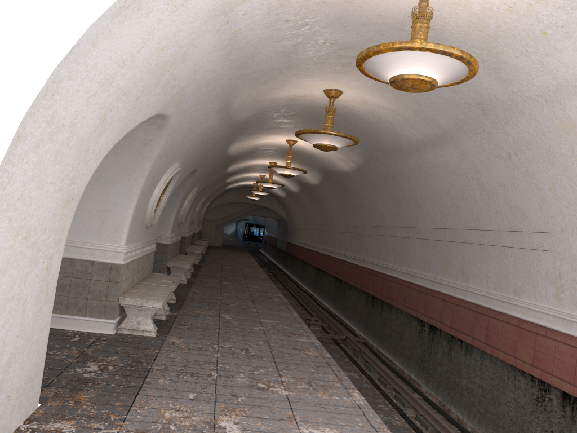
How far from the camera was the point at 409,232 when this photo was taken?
11199 millimetres

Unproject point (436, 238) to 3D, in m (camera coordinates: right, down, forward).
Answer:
(2.91, 0.43, 9.84)

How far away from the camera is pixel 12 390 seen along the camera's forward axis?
11.7ft

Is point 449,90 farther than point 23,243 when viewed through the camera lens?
Yes

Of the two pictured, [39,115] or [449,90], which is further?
[449,90]

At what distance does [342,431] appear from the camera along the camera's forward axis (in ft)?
15.0

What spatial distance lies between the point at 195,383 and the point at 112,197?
116 inches

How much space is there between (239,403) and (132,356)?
1.76 metres

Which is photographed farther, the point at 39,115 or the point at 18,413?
the point at 18,413

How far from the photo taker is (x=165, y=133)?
6251 millimetres

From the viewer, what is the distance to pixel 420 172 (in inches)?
368

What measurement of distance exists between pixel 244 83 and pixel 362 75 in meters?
1.64

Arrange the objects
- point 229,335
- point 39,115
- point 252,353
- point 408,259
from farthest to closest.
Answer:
point 408,259
point 229,335
point 252,353
point 39,115

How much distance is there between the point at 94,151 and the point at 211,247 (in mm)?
27105

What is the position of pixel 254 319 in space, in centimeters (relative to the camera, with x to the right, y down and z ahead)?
(-63, 194, 937)

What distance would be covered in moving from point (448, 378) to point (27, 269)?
303 inches

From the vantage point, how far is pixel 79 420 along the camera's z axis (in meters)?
4.05

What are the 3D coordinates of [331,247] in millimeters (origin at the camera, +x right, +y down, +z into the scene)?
(1667, 1203, 19580)

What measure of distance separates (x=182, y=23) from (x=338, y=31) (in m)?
2.22

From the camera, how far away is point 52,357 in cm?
556

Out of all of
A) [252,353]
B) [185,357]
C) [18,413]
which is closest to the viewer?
[18,413]

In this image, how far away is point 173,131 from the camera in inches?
254

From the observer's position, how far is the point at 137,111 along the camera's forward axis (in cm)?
456
